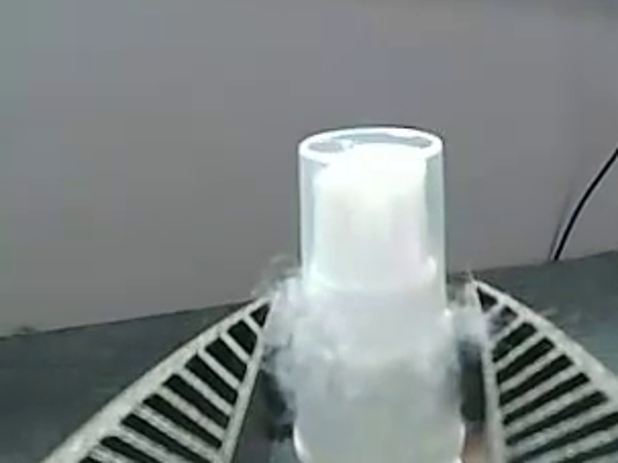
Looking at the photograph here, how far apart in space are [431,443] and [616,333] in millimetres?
547

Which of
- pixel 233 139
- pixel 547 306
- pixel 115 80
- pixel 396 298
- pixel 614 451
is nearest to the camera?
pixel 614 451

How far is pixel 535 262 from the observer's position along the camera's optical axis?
0.726 m

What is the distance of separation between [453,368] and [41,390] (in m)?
0.388

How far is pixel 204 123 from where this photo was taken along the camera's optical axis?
0.521 meters

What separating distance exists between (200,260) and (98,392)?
10.9 cm

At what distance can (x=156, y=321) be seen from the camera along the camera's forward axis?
1.824ft

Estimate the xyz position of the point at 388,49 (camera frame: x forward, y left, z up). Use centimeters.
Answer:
(57.0, -5.0, 11.4)

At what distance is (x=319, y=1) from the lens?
53.0 centimetres

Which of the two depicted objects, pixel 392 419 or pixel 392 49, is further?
pixel 392 49

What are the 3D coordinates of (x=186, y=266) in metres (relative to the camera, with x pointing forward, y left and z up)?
(0.550, 0.072, -0.020)

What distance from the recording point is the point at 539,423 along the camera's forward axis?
100 millimetres

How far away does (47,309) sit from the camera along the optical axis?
1.677 feet

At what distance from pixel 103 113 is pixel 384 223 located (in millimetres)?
394

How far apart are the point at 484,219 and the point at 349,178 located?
574 mm

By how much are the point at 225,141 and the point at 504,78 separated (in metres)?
0.218

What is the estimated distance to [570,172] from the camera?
2.324ft

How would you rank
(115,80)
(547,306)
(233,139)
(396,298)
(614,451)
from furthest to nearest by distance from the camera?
(547,306)
(233,139)
(115,80)
(396,298)
(614,451)

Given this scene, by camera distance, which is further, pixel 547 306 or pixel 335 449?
pixel 547 306

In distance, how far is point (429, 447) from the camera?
122mm

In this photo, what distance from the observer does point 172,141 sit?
1.685ft

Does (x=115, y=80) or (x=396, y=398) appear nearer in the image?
(x=396, y=398)

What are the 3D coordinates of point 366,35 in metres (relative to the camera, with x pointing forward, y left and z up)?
(0.557, -0.035, 0.120)
